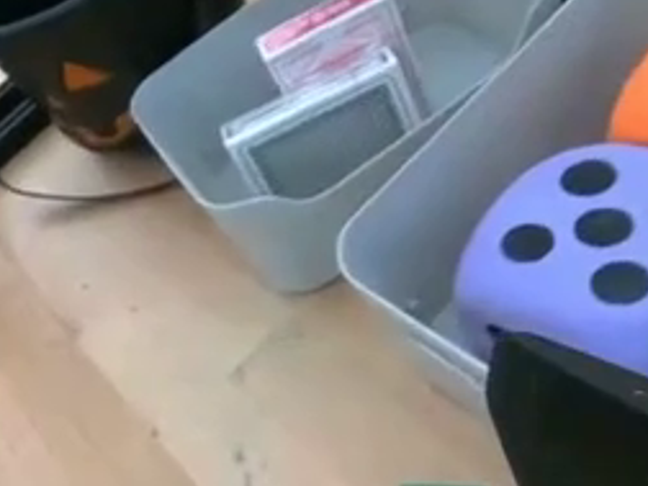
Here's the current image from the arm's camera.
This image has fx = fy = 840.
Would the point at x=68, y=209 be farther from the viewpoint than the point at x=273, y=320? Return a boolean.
true
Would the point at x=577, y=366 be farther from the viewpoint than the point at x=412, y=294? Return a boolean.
false
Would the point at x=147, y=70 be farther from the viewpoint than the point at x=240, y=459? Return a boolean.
true
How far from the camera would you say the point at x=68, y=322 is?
47.6 cm
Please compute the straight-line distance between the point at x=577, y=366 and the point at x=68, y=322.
41.7 cm
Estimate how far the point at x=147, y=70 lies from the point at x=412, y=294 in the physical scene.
21.6 cm
